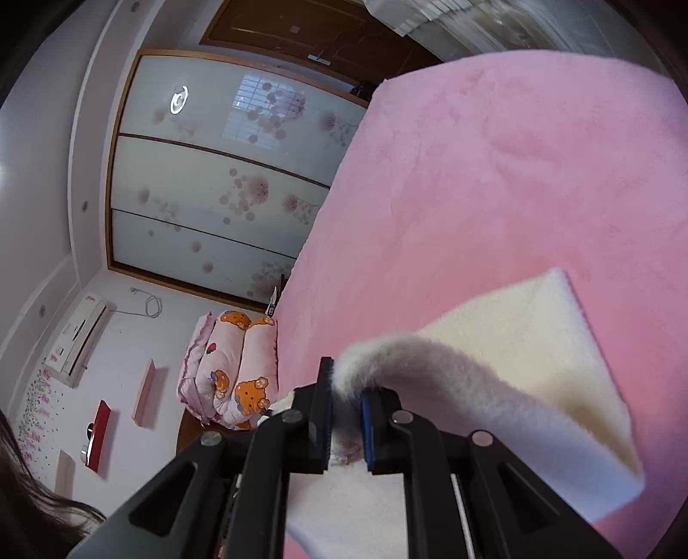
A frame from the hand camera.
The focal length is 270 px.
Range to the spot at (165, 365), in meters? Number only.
1.69
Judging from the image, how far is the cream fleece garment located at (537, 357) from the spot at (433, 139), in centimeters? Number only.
48
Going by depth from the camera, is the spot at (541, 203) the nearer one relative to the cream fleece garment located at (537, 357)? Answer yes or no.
no
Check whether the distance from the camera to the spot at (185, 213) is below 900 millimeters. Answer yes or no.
no
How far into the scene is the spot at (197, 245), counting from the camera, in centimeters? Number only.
210
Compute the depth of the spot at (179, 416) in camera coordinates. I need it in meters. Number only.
1.45
